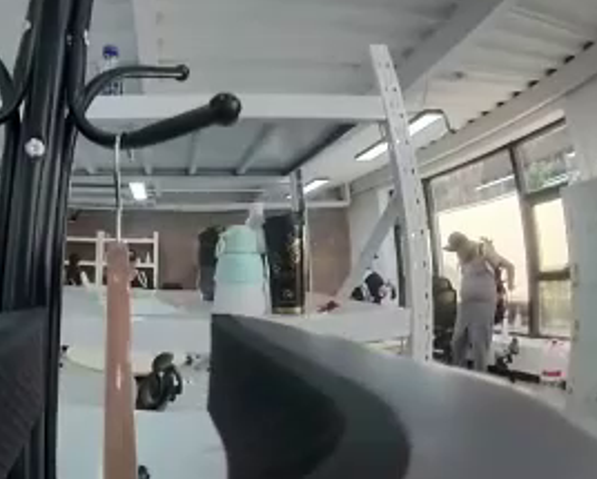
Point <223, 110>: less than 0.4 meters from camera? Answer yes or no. Yes
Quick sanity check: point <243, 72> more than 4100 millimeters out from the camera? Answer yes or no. No
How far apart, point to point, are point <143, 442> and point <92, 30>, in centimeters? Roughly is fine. 200 centimeters
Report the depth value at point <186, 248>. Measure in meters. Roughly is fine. 4.60 meters
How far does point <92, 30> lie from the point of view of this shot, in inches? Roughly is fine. 56 inches
